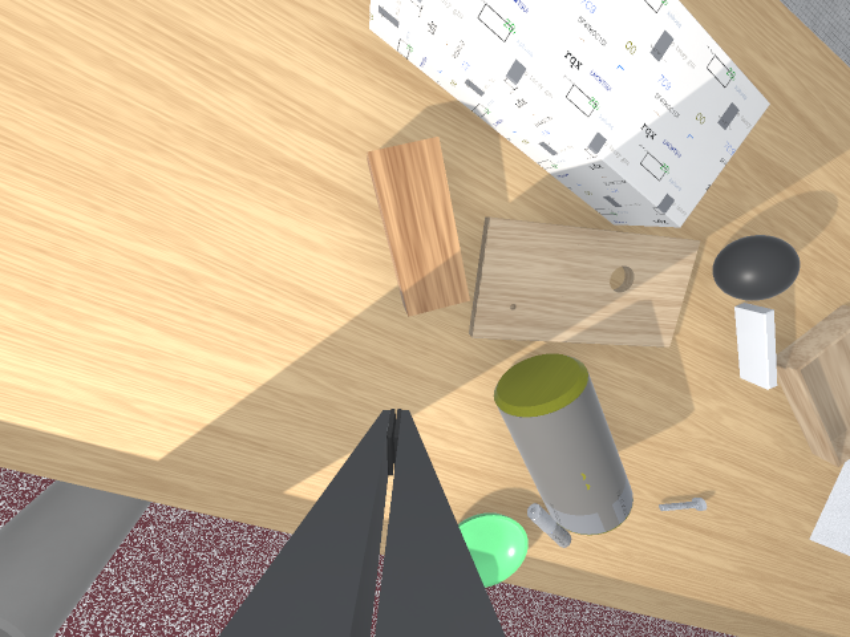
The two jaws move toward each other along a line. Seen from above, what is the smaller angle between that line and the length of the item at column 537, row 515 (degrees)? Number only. 48
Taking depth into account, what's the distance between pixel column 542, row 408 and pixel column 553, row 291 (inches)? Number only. 3.4
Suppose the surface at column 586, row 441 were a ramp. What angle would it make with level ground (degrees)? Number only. 10
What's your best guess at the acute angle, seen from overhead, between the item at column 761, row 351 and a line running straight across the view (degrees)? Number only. 70
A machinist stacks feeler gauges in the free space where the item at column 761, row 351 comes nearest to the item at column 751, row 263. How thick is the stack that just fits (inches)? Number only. 0.7
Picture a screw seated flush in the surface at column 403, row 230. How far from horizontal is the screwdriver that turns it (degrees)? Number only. 90
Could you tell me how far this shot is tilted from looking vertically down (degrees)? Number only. 18
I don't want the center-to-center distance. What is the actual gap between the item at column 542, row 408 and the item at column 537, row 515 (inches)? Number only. 0.7
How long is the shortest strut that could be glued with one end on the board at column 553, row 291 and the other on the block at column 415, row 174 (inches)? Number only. 0.5
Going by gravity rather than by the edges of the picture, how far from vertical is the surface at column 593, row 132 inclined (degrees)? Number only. 90
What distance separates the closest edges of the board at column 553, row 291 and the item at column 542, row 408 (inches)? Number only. 0.4
